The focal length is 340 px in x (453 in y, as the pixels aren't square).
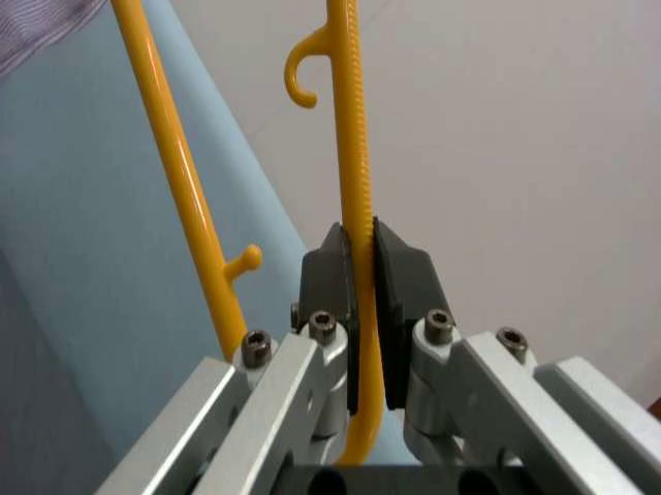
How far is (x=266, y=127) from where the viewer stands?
0.612 m

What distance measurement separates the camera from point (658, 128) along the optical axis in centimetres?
57.0

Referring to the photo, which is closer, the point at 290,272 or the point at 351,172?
the point at 351,172

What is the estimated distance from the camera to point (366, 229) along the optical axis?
4.88 inches

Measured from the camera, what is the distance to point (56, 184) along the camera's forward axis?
1.786 feet

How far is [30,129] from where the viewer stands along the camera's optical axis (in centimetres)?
55.0

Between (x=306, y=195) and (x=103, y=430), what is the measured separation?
1.441ft

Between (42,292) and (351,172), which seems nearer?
(351,172)

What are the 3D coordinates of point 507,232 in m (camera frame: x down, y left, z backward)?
(-0.022, -0.321, -0.593)

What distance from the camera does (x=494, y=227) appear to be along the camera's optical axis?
59.4 centimetres

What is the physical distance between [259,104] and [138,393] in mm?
417

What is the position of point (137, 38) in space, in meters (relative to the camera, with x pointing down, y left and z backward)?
(-0.066, 0.079, -0.138)

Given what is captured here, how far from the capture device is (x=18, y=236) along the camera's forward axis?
53.4cm

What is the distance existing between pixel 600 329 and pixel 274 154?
0.631 meters

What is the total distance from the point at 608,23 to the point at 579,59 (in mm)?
67

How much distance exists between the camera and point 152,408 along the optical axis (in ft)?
1.739

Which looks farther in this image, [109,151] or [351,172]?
[109,151]
